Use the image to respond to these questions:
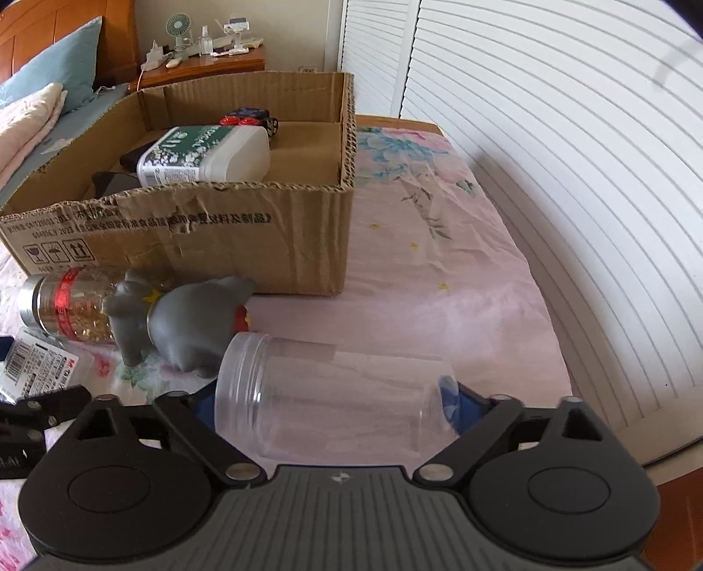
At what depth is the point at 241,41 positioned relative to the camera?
91.4cm

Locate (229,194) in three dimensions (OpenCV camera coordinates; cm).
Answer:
(-4.8, -4.6, 13.2)

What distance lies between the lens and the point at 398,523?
44mm

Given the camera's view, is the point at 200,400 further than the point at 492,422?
Yes

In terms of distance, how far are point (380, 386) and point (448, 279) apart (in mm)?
116

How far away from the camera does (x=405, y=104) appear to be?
63.6 centimetres

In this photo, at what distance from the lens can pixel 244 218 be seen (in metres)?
0.14

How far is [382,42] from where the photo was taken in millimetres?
717

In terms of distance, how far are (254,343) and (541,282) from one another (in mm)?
384

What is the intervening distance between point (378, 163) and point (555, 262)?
244 millimetres

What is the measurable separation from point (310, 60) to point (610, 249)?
144.2 centimetres

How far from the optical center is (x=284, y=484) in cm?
5.4

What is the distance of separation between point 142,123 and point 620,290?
0.56m

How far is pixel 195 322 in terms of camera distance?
136 mm

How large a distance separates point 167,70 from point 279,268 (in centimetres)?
114.6

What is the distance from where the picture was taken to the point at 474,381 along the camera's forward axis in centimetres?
16.6

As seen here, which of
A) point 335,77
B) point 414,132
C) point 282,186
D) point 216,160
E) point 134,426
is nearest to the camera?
point 134,426

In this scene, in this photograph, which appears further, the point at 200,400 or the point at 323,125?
the point at 323,125

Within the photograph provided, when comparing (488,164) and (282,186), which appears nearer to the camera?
(282,186)

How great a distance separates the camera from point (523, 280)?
8.33 inches

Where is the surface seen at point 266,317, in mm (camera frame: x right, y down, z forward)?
(-42, 9, 185)

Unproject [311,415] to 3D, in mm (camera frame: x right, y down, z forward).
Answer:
(-11, 44, 121)

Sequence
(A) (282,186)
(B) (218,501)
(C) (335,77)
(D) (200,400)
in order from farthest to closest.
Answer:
(C) (335,77), (A) (282,186), (D) (200,400), (B) (218,501)
